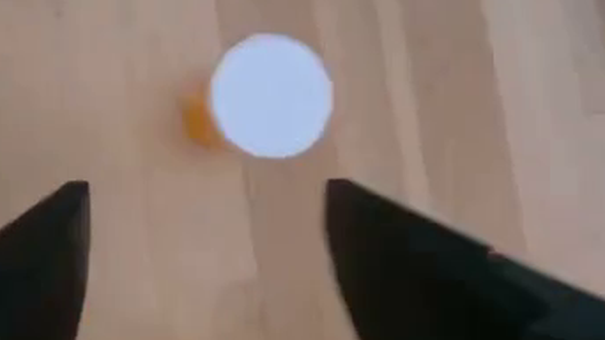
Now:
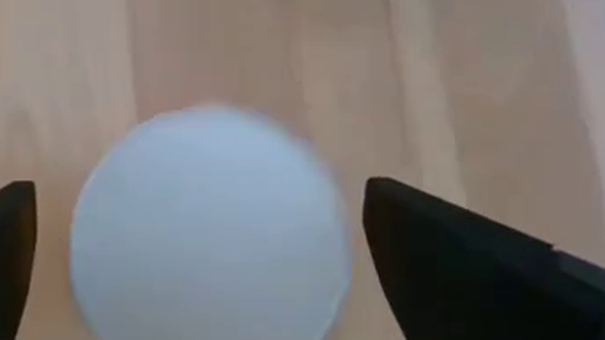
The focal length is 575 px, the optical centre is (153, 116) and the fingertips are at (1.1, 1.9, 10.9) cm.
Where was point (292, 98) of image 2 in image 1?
[310, 26]
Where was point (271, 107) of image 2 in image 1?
[297, 32]
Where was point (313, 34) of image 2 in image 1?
out of view
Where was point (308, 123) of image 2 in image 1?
[320, 42]
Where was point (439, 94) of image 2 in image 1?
[398, 27]
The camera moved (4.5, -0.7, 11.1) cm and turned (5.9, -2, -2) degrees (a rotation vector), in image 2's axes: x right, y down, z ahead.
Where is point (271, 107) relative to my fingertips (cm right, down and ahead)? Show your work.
Match in image 1: (297, 32)
Lens distortion: small
Without the rotation = (297, 32) rotated by (-5.9, 2, 2) degrees = (319, 97)
Disparity in x = 319 - 271 = 48 px
Pixels from centre = 319 - 153 = 166 px
Depth = (focal length * move right - pixels from centre * move ahead) / disparity = (575 * 4.5 - 166 * 11.1) / 48 = (2587.5 - 1842.6) / 48 = 744.9 / 48 = 15.5 cm
Right of the camera = (x - centre x) * depth / focal length = (271 - 153) * 15.5 / 575 = 3.2 cm
Down from the camera = (y - centre y) * depth / focal length = (107 - 116) * 15.5 / 575 = -0.2 cm
Offset = (right, down, depth) - fingertips = (3.2, -0.2, 15.5) - (1.1, 1.9, 10.9) = (2.1, -2.1, 4.6) cm
If I closed now, would that point be between the fingertips? no
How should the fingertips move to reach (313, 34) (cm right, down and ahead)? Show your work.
Match in image 1: out of view, so can't triangulate
Estimated depth ~ 16.9 cm
Right of the camera = (x - centre x) * depth / focal length = (313 - 153) * 16.9 / 575 = 4.7 cm
Down from the camera = (y - centre y) * depth / focal length = (34 - 116) * 16.9 / 575 = -2.4 cm
Offset = (right, down, depth) - fingertips = (4.7, -2.4, 16.9) - (1.1, 1.9, 10.9) = (3.6, -4.3, 6.0) cm
If I closed now, would that point be between the fingertips? no
